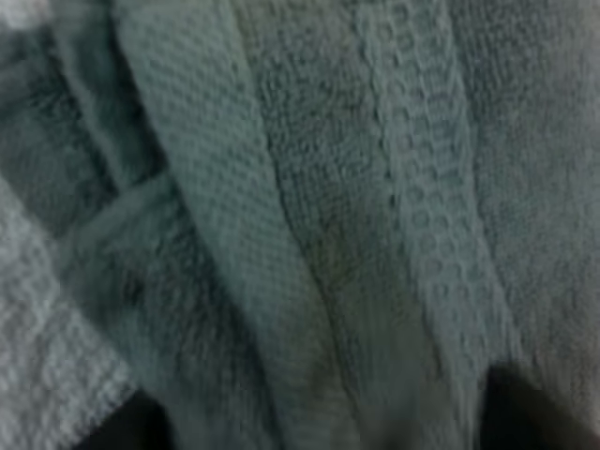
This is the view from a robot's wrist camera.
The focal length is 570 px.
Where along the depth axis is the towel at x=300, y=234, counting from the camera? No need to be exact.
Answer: 103 mm
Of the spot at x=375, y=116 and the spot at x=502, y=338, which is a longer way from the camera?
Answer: The spot at x=502, y=338
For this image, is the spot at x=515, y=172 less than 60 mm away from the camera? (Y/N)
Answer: N
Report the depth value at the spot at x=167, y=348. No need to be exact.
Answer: 91 mm
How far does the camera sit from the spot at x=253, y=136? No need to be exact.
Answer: 97 mm
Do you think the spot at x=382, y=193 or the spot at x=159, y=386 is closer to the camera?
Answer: The spot at x=159, y=386
